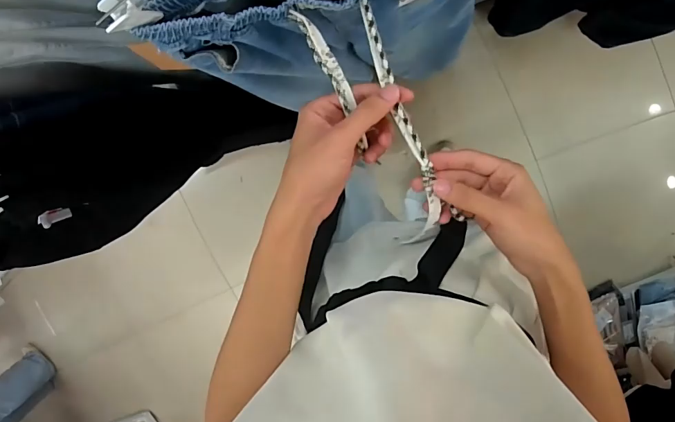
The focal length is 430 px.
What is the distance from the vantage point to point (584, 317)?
0.339 metres

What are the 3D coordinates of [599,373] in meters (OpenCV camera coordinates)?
(0.258, 0.146, 0.332)

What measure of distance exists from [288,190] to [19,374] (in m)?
2.426

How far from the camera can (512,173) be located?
35.0cm

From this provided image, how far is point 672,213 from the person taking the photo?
1210mm

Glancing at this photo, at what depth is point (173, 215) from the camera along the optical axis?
161.1cm

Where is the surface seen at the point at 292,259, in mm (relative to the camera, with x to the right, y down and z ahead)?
(-39, 42, 367)

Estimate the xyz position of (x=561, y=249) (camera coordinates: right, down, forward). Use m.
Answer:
(0.201, 0.027, 0.342)

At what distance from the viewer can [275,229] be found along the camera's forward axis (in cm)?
35.3

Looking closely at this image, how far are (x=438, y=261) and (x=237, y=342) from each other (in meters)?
0.207

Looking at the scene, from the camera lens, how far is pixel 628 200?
121.9 centimetres

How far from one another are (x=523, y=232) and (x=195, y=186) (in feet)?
4.604

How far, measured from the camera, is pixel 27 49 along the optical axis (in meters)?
0.449

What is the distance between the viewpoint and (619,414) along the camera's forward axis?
325 millimetres

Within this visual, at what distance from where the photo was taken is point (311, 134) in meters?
0.348
